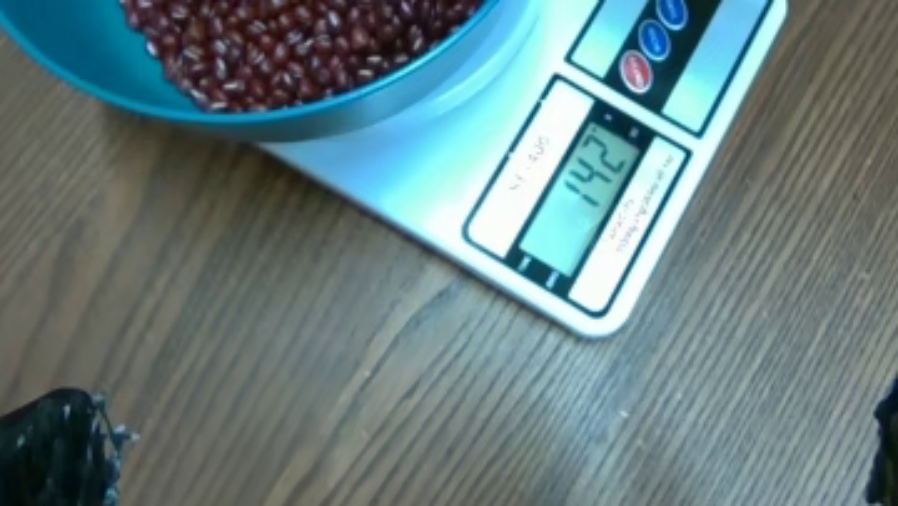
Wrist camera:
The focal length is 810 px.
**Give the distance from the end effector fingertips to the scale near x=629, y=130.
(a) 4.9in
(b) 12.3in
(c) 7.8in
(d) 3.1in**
c

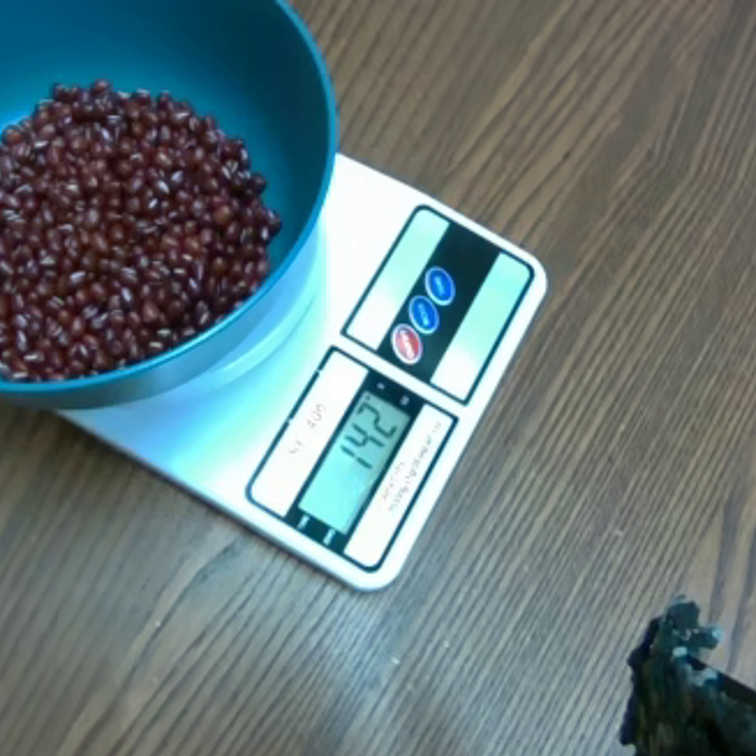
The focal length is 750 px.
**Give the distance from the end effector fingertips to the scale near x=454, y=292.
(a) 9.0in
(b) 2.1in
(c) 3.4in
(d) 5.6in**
a

